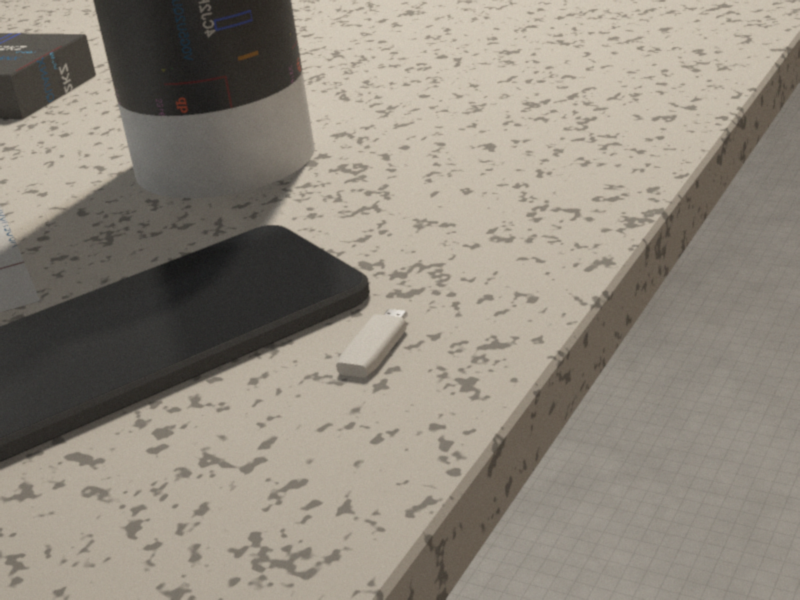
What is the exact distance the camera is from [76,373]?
427mm

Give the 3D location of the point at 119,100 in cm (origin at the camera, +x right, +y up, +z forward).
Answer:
(-12.8, 9.1, 57.0)

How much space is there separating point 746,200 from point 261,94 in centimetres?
174.7

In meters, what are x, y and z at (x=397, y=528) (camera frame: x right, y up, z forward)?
(-0.001, -0.064, 0.348)

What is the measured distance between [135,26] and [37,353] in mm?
165

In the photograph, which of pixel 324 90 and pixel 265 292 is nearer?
pixel 265 292

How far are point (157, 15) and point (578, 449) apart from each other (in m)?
1.164

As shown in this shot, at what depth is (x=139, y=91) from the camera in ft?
1.809

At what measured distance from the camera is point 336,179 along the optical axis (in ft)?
1.867

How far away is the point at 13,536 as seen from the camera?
36.5cm

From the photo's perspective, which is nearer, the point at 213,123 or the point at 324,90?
the point at 213,123

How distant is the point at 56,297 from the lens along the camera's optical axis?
49.8 centimetres

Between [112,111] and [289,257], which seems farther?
[112,111]

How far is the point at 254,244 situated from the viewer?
1.640 feet

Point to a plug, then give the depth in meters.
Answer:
[372,344], 0.425 meters

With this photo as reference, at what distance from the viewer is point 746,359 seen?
1.735 m

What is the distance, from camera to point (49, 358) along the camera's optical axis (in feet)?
1.437

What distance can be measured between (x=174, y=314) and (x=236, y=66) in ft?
0.455
